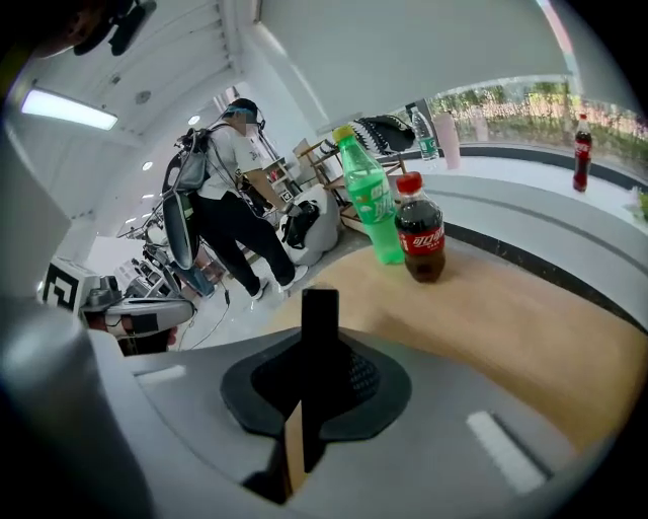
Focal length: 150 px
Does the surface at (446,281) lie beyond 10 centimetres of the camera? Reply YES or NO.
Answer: YES
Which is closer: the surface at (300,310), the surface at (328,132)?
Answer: Comparing the surface at (300,310) and the surface at (328,132), the smaller distance from the camera belongs to the surface at (300,310).
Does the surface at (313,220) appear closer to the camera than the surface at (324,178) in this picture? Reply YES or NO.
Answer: YES
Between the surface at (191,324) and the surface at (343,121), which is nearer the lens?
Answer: Of the surface at (343,121) and the surface at (191,324), the shallower in depth is the surface at (343,121).
